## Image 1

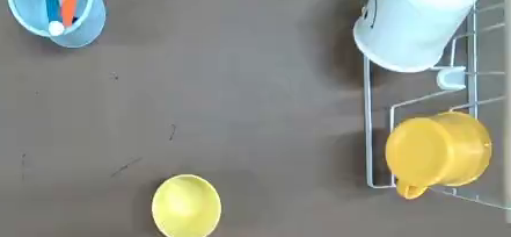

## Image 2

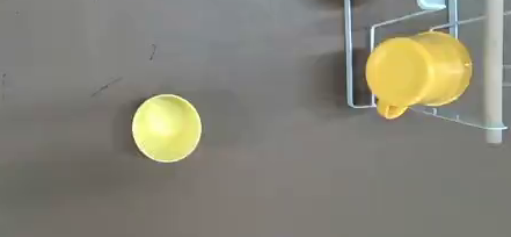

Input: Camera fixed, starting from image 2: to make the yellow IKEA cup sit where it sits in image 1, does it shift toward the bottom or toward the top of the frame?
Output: toward the bottom
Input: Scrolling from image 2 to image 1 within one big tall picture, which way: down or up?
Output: up
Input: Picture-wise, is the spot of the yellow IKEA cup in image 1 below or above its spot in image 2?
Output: below
